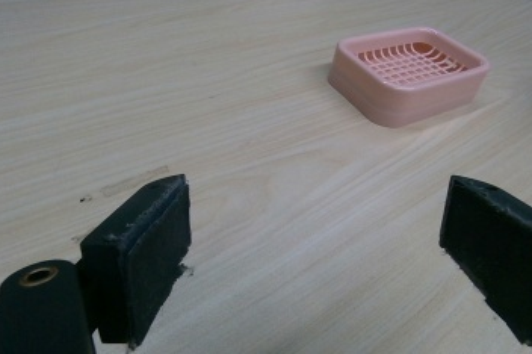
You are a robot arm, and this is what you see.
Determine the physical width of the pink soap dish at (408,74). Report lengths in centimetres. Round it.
13 centimetres.
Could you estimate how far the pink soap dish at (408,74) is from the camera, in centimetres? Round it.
28 centimetres.
